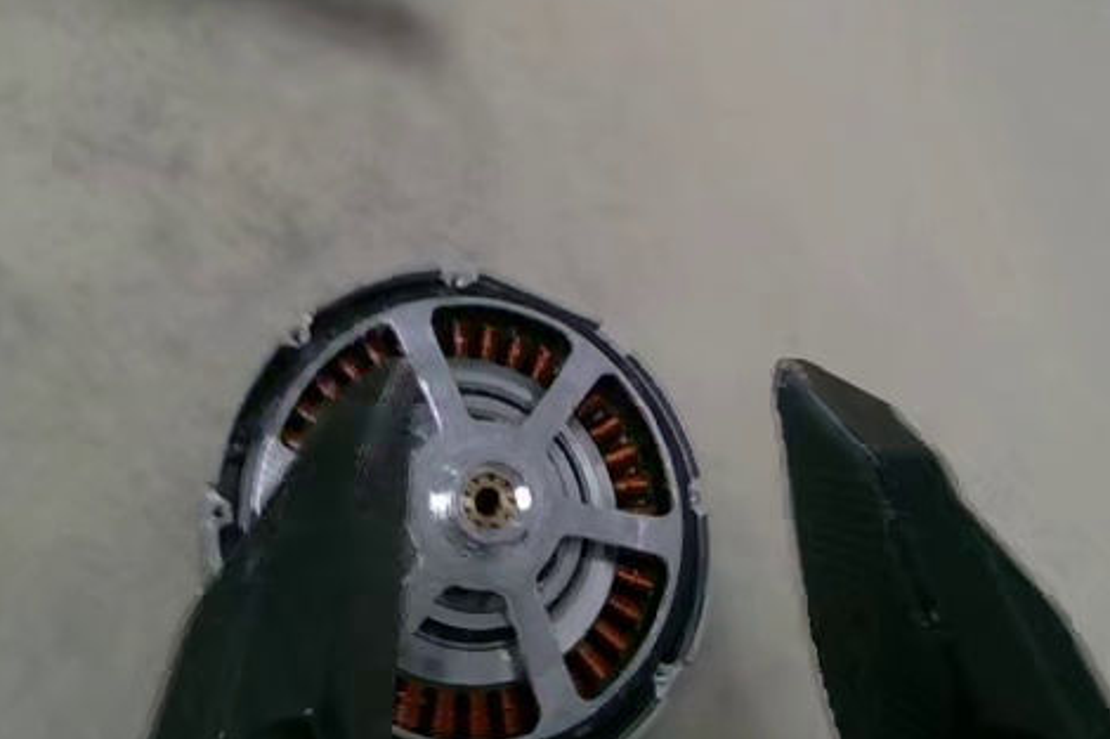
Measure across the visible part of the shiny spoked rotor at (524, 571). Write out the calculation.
Actual size: about 7.5 cm
Edge pixels: (305, 329), (650, 710)
Size in the image = sqrt((650 - 305)^2 + (710 - 329)^2) = 514 px
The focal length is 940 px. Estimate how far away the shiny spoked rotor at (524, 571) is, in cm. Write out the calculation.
Depth = focal length * actual size / size in the image = 940 * 7.5 / 514 = 13.7 cm
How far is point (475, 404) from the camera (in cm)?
15.1
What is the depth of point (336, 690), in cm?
6.5
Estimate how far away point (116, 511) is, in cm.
16.0
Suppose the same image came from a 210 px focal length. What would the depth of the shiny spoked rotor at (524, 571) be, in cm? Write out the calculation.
Depth = focal length * actual size / size in the image = 210 * 7.5 / 514 = 3.1 cm
